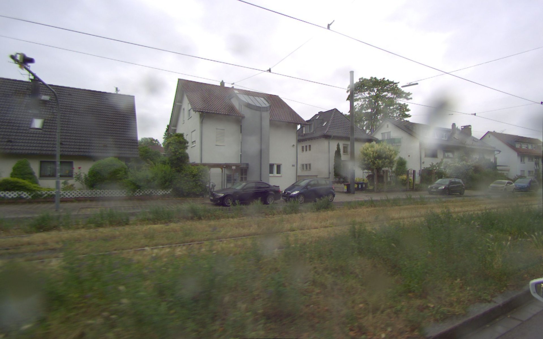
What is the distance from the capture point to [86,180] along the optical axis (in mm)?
19611

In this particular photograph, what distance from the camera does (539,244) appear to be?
519 centimetres

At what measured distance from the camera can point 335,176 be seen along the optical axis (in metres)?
34.5

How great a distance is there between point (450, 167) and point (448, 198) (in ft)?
68.1

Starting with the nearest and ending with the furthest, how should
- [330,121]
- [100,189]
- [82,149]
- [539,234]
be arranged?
1. [539,234]
2. [100,189]
3. [82,149]
4. [330,121]

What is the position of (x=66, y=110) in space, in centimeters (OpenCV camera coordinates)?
(-1653, -468, 2219)

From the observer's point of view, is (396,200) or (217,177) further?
(217,177)

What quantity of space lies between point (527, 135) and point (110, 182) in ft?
285

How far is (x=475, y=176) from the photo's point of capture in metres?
38.0

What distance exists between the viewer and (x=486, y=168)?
3928 cm

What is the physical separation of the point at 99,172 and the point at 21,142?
539cm

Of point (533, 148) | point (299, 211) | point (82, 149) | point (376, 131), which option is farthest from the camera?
point (533, 148)

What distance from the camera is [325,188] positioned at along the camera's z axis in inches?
767

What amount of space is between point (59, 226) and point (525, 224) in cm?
1229

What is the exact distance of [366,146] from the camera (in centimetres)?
3225

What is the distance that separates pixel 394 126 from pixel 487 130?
1172 inches

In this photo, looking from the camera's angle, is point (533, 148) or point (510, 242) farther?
point (533, 148)

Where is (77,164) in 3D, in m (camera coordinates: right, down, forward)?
(-14.22, -0.46, 20.18)

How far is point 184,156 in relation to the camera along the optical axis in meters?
18.9

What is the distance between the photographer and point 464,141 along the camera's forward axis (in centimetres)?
4557

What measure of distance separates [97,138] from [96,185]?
435 centimetres

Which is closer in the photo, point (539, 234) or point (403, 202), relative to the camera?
point (539, 234)

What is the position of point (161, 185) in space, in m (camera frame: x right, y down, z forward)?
(-7.43, 0.88, 18.50)
